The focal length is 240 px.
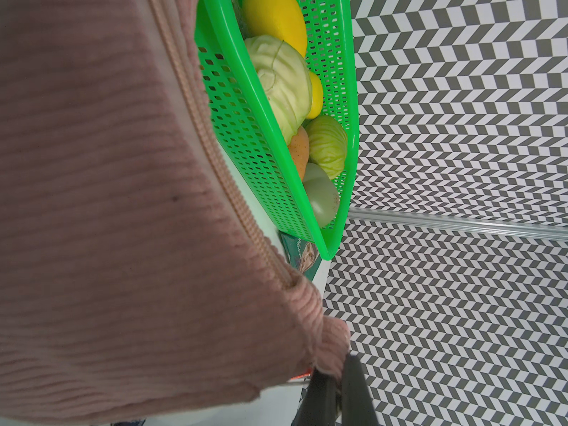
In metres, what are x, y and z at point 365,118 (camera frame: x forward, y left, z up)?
(0.528, -0.188, 0.202)

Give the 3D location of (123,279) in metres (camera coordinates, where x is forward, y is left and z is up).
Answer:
(0.071, 0.044, -0.017)

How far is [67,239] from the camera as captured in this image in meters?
0.069

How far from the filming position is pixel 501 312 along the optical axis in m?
0.627

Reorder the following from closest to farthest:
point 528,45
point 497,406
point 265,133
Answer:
point 265,133 → point 528,45 → point 497,406

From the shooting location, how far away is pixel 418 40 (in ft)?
1.236

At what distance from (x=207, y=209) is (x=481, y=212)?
0.900 meters

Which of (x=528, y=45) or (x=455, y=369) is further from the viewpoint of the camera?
(x=455, y=369)

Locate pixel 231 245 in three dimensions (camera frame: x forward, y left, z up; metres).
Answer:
(0.069, 0.014, -0.009)

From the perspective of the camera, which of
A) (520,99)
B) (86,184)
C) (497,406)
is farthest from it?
(497,406)

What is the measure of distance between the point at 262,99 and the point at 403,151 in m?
0.516

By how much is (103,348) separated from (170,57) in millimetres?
81

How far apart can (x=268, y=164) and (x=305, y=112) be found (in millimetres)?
63

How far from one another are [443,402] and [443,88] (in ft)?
2.485

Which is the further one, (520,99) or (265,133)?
(520,99)

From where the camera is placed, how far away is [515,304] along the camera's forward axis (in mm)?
621

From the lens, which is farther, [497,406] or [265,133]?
[497,406]

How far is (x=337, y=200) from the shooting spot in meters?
0.347

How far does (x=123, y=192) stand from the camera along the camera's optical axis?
67mm

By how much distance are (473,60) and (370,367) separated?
772 mm

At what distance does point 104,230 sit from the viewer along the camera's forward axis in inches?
2.70

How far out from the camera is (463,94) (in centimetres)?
42.3

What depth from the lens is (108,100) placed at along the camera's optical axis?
64 millimetres
